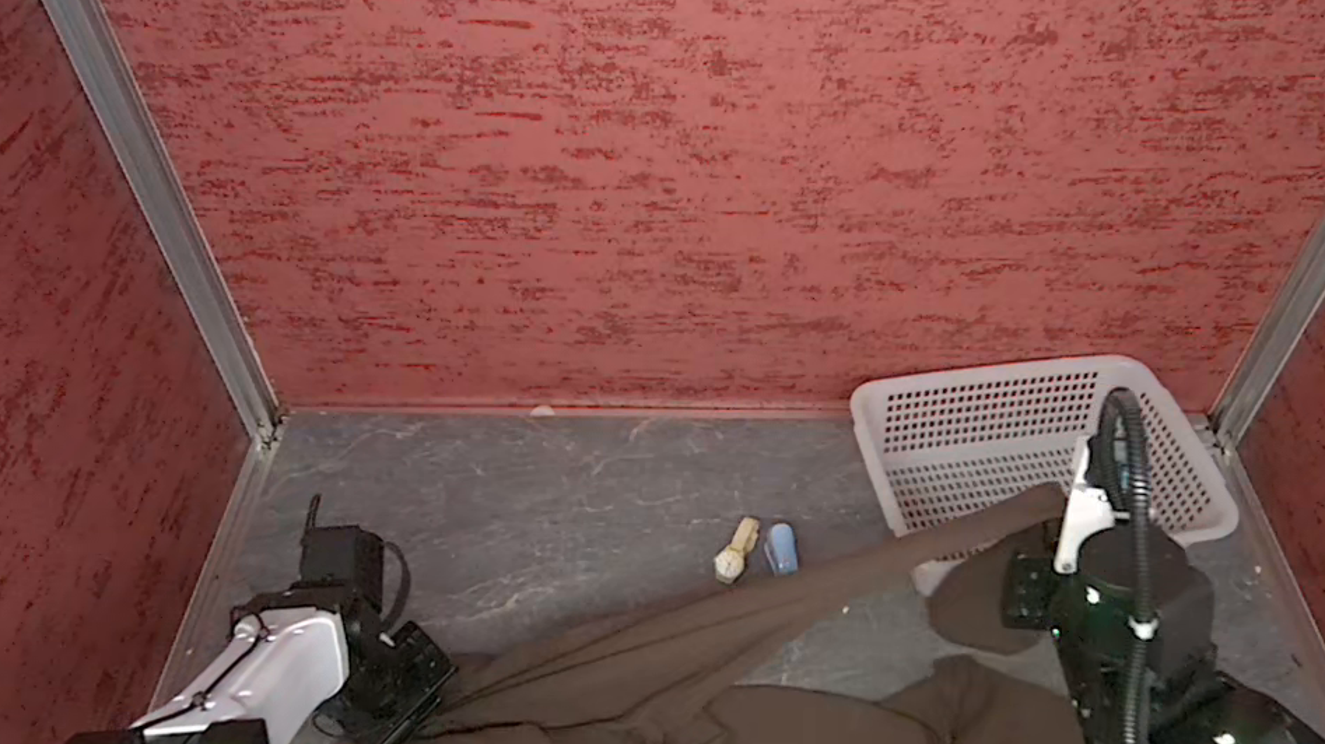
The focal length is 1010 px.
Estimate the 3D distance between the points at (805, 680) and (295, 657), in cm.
53.9
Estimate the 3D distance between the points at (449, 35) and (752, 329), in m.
0.444
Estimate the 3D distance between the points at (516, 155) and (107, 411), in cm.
46.0
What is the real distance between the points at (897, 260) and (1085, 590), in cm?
61.7
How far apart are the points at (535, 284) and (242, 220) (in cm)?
30.8
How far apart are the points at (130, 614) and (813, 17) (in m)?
0.866
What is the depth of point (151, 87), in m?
0.953
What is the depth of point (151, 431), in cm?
103.5
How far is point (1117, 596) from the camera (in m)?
0.544
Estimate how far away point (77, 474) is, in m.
0.913
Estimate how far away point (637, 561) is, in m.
1.104
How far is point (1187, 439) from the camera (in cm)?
109.2
